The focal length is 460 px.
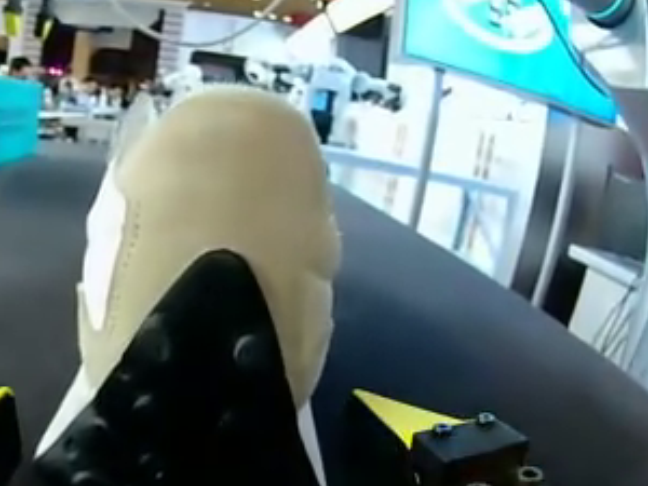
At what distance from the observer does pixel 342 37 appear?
6.559m

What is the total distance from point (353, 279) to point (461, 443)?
314 millimetres

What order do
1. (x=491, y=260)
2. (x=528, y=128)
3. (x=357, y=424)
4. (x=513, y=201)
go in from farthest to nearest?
1. (x=528, y=128)
2. (x=491, y=260)
3. (x=513, y=201)
4. (x=357, y=424)

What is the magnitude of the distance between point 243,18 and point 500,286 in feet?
25.330

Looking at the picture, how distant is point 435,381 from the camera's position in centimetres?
24.7

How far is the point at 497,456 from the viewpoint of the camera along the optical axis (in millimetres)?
77

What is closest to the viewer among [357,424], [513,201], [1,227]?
[357,424]

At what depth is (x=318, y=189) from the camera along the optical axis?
11.4 cm

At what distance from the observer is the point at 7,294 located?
0.213m

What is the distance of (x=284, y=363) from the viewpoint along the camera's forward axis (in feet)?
0.357

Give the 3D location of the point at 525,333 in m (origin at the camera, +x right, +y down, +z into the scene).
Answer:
(0.173, 0.074, 0.352)

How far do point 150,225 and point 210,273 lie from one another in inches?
0.71

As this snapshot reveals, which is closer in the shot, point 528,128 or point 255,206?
point 255,206

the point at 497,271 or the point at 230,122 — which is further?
the point at 497,271

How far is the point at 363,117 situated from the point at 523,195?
1.817 meters

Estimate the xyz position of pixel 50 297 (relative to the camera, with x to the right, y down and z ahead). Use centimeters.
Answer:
(-15.5, 3.3, 22.8)

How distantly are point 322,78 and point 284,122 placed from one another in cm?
321.4

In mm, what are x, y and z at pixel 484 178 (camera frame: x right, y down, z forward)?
(1414, -523, 3757)

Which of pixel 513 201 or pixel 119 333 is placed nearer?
pixel 119 333

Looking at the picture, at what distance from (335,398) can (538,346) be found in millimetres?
206

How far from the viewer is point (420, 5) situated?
4.886 feet

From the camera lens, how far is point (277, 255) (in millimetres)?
105

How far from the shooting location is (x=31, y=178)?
51.3 cm
